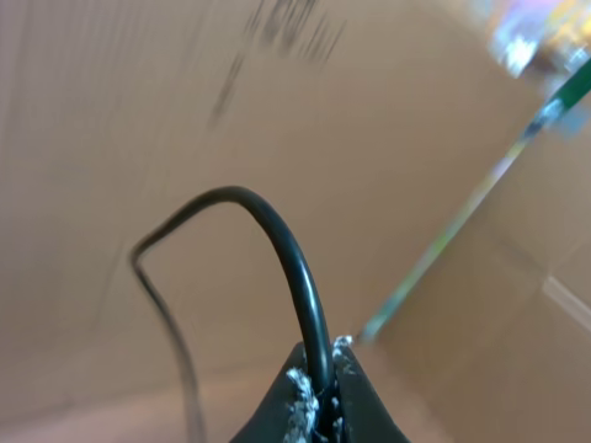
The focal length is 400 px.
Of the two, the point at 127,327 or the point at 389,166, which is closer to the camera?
the point at 127,327

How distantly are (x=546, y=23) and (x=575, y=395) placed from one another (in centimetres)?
76.1

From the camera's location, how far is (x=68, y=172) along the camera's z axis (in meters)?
0.41

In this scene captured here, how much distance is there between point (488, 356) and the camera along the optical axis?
873 millimetres

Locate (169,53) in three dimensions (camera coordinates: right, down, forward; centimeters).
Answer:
(-11.8, -15.8, 38.6)

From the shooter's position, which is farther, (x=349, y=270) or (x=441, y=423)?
(x=441, y=423)

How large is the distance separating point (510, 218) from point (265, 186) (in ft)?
1.95

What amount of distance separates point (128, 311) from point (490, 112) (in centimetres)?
69.3

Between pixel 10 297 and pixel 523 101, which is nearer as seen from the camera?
pixel 10 297

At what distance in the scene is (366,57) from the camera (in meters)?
0.50

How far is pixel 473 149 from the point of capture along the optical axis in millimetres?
767

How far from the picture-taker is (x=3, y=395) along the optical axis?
557 millimetres

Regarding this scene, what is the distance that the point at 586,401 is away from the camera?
72.4 centimetres

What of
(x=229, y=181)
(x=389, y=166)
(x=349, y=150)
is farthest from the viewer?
(x=389, y=166)

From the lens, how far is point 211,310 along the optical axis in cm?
67.3

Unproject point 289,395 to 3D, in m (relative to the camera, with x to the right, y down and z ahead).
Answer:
(-0.001, 0.029, 0.067)

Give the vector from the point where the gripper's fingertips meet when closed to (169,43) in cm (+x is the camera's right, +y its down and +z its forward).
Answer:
(-12.3, -19.9, 28.6)

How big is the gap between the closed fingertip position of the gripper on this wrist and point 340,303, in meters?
0.83

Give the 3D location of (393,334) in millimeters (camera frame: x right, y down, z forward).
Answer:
(268, 307, 1070)

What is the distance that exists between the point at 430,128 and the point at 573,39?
1.318 feet

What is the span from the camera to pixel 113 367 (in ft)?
2.10

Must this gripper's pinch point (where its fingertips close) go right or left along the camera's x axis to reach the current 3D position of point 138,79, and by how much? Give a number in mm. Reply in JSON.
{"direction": "left", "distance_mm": 154}

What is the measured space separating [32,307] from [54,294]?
26mm

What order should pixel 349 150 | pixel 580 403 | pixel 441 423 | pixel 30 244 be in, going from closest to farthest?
pixel 30 244 → pixel 349 150 → pixel 580 403 → pixel 441 423

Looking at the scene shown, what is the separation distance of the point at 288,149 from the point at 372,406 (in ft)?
1.60

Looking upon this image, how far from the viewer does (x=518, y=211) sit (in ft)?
2.74

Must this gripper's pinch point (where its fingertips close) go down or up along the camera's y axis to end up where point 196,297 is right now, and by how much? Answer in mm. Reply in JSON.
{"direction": "down", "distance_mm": 83}
